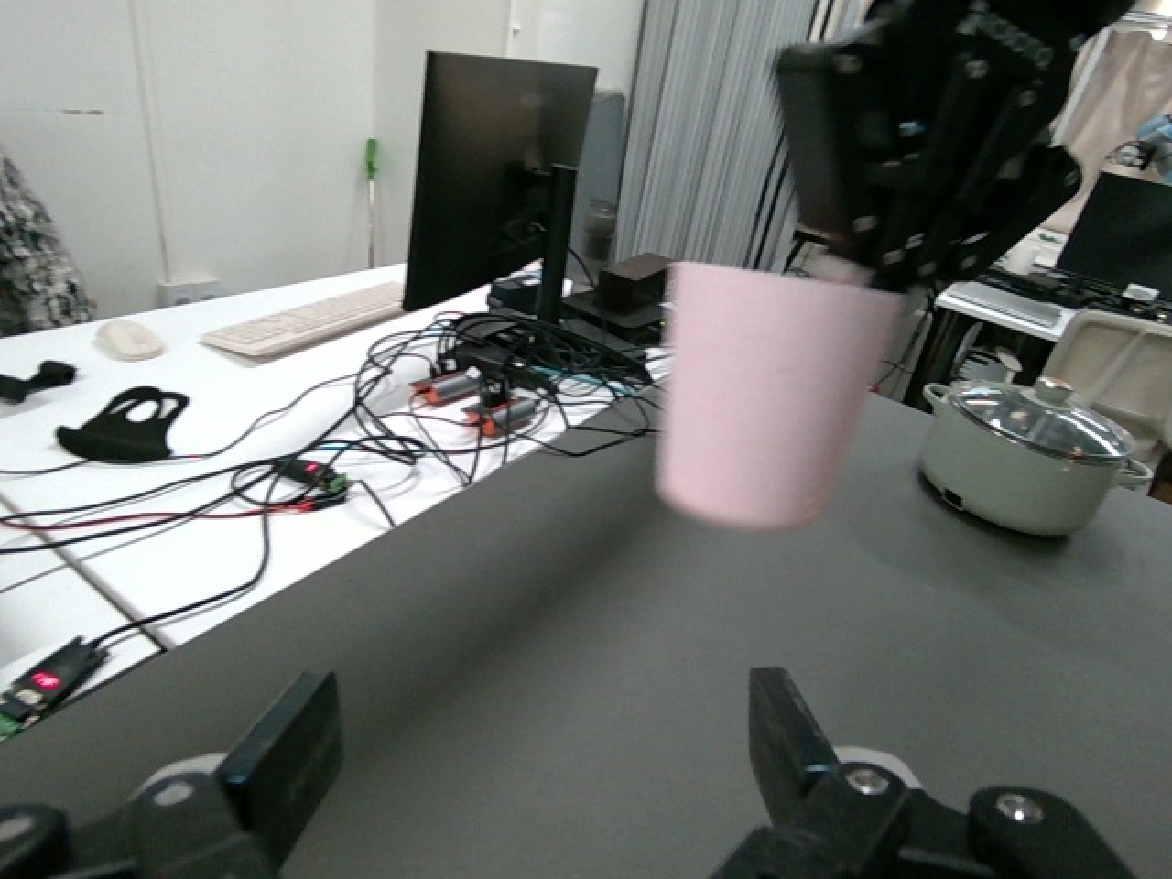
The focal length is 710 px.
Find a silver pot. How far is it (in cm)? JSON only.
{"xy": [1022, 458], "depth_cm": 92.3}
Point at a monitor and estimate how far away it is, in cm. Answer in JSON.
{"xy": [502, 127], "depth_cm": 96.8}
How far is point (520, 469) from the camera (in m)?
0.915
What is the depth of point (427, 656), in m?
0.630
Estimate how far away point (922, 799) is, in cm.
10.5
